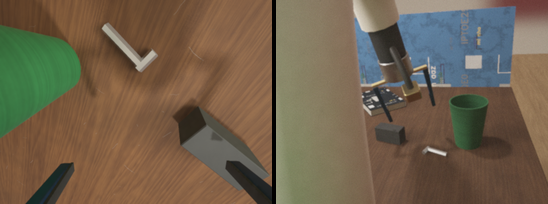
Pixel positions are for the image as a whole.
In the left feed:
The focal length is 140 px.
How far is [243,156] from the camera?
0.371ft

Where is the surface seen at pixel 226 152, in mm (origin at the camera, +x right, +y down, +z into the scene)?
(73, 41, 115)

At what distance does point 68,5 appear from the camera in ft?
0.445

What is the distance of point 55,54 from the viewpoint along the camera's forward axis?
0.119m

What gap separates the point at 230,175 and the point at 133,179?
0.127 m

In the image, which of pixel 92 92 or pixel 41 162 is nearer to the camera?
pixel 92 92

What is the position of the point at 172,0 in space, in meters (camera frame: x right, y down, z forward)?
(0.030, -0.083, 0.116)

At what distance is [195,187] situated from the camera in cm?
18.5

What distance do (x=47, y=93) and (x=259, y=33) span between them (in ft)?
0.565

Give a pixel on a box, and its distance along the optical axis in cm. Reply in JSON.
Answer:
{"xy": [216, 146], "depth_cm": 11.5}

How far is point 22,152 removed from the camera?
0.238 meters

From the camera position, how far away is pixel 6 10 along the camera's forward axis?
151mm

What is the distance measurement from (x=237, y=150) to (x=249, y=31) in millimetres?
95

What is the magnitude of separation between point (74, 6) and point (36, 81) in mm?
85

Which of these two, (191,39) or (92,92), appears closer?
(191,39)

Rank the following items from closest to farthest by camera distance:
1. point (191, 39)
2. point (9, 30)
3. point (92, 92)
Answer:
point (9, 30), point (191, 39), point (92, 92)

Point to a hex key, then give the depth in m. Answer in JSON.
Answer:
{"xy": [129, 49], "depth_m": 0.130}

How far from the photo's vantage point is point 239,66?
12.3 centimetres

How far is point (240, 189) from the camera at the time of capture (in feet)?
0.410

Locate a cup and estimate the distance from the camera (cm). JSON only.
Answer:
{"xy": [32, 74], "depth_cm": 9.3}
